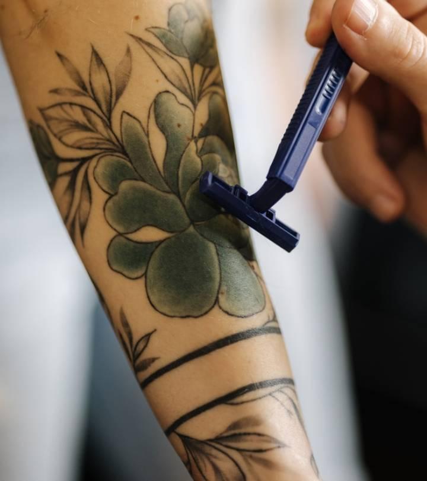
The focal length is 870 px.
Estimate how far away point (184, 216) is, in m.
0.317
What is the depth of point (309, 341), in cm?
46.4
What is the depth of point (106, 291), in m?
0.319
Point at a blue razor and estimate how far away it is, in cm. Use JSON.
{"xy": [287, 154], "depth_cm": 30.9}
